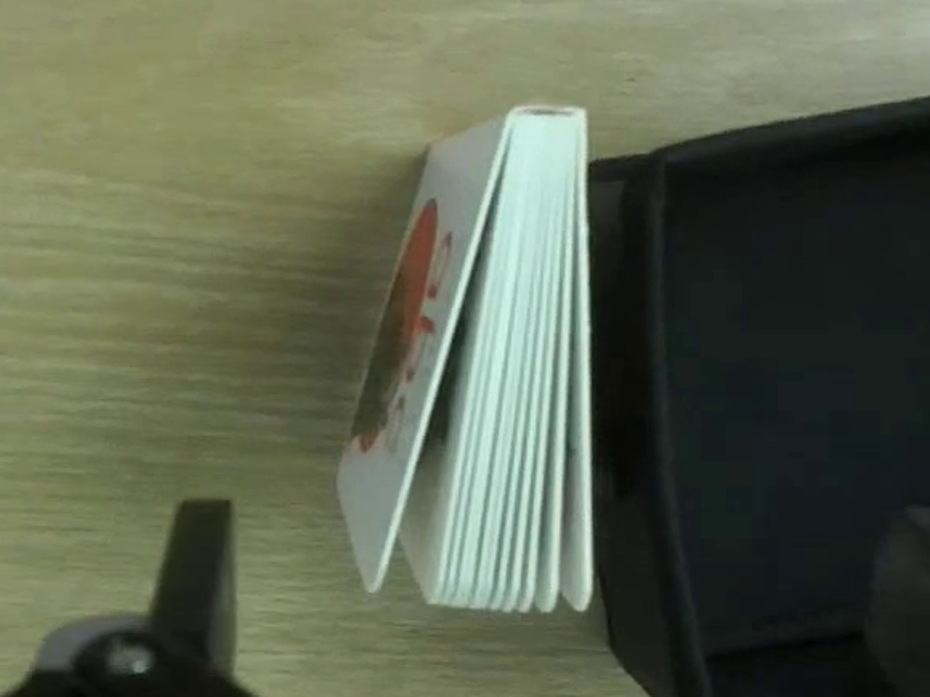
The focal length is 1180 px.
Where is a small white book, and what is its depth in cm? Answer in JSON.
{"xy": [465, 455], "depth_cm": 20.7}
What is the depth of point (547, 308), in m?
0.20
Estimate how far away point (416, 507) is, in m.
0.22
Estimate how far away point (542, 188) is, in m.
0.20
